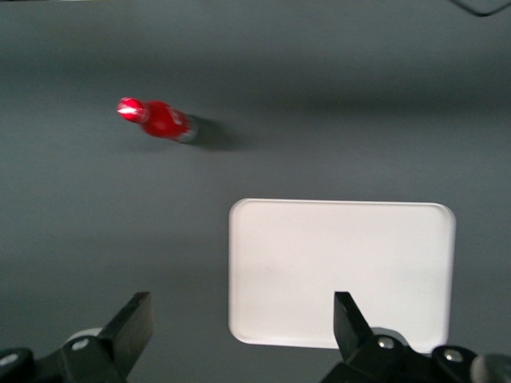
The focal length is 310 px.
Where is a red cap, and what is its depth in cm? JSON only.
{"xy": [130, 108], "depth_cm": 38.2}
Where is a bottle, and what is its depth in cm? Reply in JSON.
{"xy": [162, 121], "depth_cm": 43.1}
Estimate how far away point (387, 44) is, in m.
0.509
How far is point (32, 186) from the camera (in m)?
0.569
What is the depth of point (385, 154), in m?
0.522
